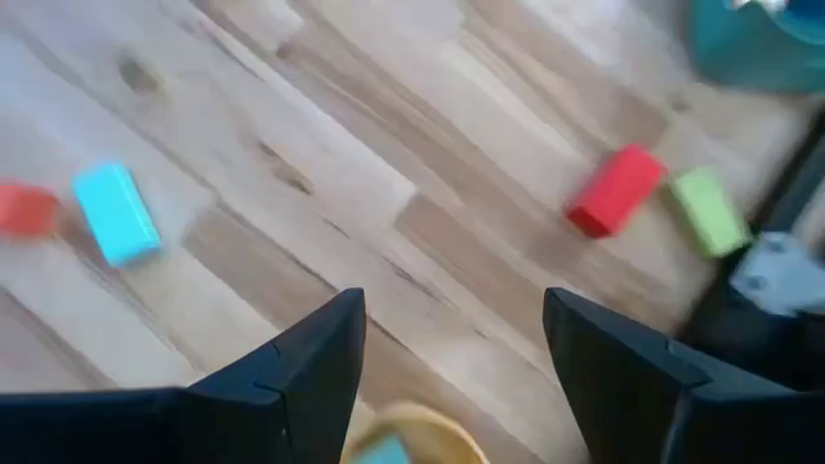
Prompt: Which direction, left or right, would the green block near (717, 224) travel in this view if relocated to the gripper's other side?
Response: Left.

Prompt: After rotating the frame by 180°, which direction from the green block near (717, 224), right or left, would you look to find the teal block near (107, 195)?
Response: Right.

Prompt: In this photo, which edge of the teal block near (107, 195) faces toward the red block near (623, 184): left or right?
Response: Right.

